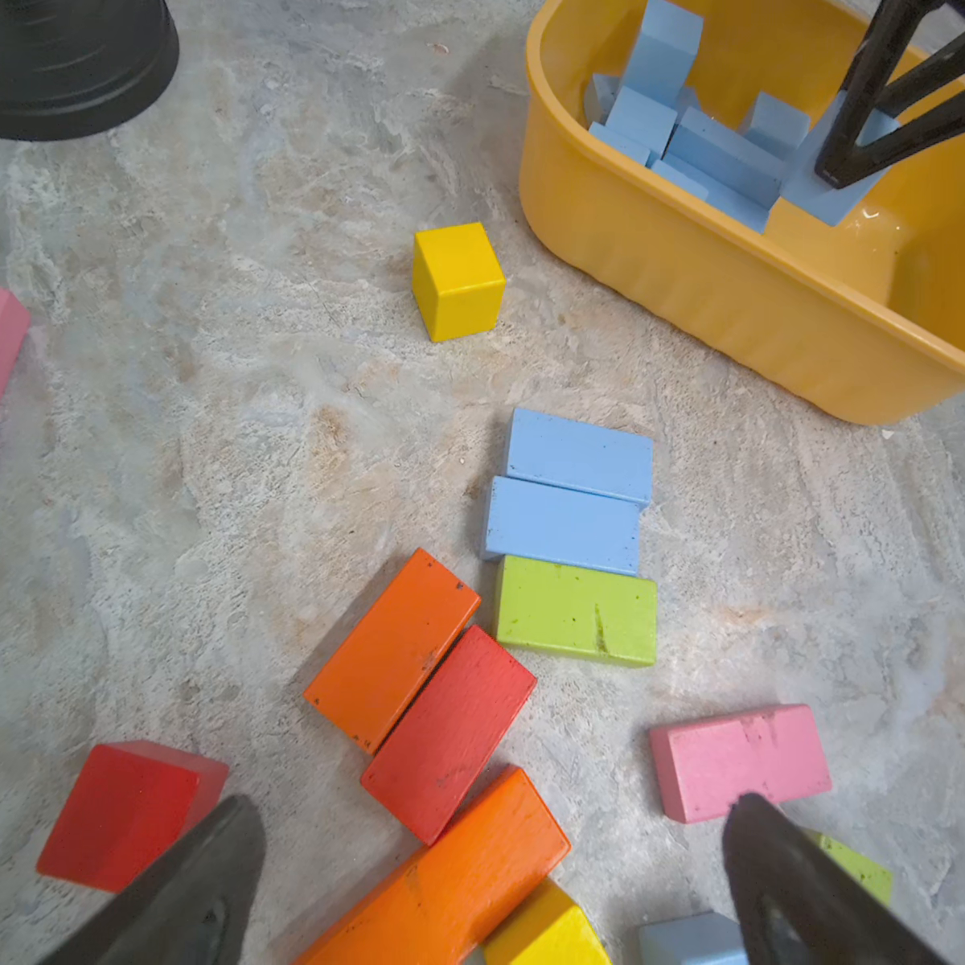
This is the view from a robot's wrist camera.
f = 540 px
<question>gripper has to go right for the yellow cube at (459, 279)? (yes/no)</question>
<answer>no</answer>
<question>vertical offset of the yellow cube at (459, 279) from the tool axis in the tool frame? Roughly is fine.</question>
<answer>up: 65 millimetres</answer>
